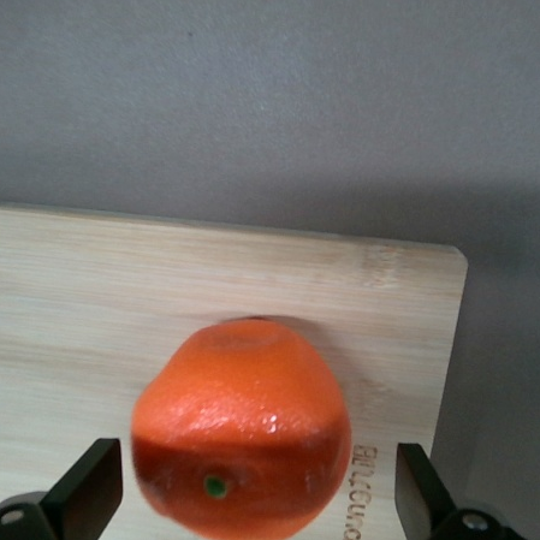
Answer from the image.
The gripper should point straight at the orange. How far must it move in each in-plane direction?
left by 0.4 cm; up by 2.3 cm
